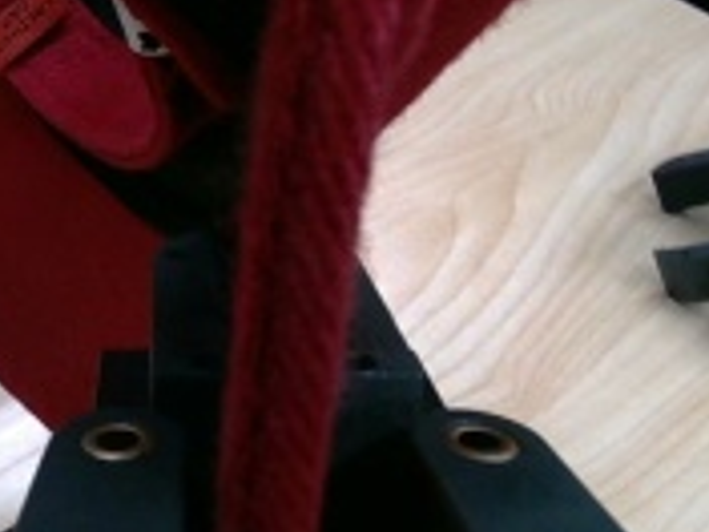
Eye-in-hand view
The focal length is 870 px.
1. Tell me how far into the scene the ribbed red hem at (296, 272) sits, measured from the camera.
61 millimeters.
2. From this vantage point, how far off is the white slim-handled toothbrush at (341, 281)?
This image doesn't seem to have a white slim-handled toothbrush in it.
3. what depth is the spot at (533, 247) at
371 millimeters.
